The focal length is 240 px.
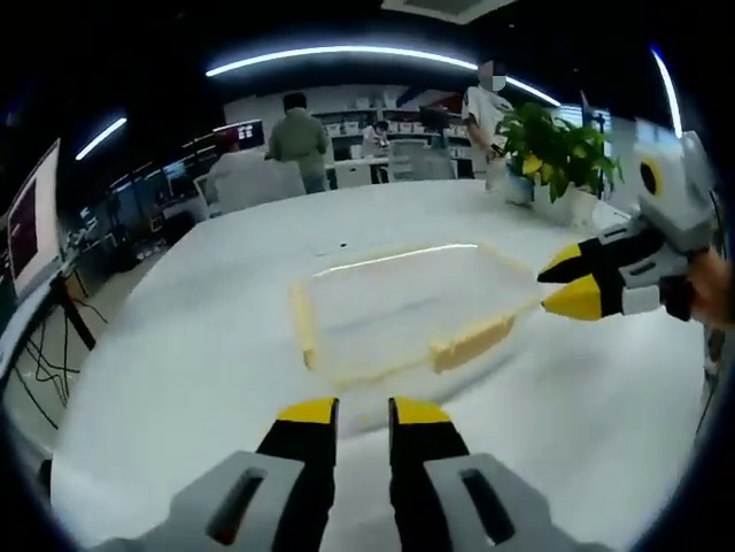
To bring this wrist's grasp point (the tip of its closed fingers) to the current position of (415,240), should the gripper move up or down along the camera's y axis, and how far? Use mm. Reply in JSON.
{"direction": "up", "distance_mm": 126}

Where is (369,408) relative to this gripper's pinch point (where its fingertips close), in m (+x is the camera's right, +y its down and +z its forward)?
(0.007, 0.040, 0.036)

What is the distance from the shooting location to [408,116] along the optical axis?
14.795 ft

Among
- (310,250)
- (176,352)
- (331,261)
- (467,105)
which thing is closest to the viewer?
(176,352)

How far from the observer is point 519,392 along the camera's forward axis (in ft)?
0.489

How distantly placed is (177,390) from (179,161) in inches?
208.99

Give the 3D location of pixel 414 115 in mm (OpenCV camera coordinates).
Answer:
(1174, -3912, 4520)

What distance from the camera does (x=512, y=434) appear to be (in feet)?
0.400

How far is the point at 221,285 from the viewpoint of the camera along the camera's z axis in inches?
13.31

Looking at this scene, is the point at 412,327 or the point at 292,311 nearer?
the point at 412,327

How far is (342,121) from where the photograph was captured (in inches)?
166.87

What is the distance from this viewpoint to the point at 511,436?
12.1 centimetres

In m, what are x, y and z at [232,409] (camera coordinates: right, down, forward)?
(-0.108, 0.103, 0.159)

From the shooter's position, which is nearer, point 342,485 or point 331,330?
point 342,485

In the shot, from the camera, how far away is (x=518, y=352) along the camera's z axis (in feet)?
0.600

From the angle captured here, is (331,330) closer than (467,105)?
Yes

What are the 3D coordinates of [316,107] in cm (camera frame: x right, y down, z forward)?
(-97.2, -367.4, 397.4)

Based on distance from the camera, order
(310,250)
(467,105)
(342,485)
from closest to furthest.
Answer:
(342,485) < (310,250) < (467,105)

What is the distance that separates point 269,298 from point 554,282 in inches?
12.51

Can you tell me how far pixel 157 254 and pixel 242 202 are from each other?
11.004 feet

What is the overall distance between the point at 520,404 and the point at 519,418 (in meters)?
0.013

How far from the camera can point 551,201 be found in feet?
1.437

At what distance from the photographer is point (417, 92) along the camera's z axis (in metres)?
4.278

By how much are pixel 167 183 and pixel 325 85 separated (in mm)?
3846

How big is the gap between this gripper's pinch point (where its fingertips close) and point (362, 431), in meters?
0.054

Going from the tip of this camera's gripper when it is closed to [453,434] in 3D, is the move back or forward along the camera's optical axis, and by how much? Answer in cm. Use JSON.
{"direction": "back", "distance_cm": 5.3}

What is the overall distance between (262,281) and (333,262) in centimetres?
11.0
